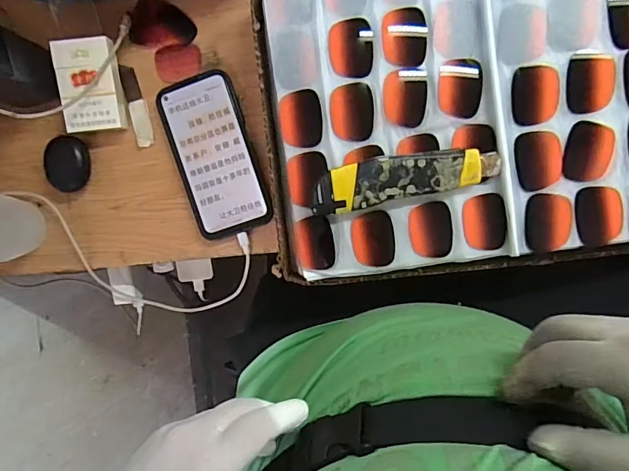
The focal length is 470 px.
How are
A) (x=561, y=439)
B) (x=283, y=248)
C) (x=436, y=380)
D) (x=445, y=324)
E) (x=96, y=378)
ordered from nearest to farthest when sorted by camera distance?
(x=561, y=439)
(x=436, y=380)
(x=445, y=324)
(x=283, y=248)
(x=96, y=378)

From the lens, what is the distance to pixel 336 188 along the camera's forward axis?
39.3 centimetres

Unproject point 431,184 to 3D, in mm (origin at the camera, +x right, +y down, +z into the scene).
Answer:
(98, -42, 394)

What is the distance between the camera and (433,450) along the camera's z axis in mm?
261

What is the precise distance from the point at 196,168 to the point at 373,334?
25.2cm

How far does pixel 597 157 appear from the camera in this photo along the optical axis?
15.60 inches

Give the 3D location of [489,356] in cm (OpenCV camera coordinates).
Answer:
(12.2, 8.5, 32.6)

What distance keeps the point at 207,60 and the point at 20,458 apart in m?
0.55

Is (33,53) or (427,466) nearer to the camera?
(427,466)

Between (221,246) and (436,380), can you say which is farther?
(221,246)

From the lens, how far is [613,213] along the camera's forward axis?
397 millimetres

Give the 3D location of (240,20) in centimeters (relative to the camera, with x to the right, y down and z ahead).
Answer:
(-7.6, -21.9, 48.2)

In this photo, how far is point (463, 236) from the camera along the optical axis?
1.350 feet

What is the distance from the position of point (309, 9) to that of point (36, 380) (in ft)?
1.93

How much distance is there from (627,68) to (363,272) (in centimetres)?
27.2

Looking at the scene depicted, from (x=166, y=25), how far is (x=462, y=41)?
30.2 cm

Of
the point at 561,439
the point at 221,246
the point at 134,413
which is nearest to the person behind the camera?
the point at 561,439

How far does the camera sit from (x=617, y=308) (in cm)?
59.2

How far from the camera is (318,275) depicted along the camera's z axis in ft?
1.38

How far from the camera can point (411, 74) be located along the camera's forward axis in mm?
402

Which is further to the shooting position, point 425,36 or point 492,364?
point 425,36

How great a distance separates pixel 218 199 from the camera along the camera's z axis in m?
0.49

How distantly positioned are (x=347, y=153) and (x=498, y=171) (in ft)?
0.42
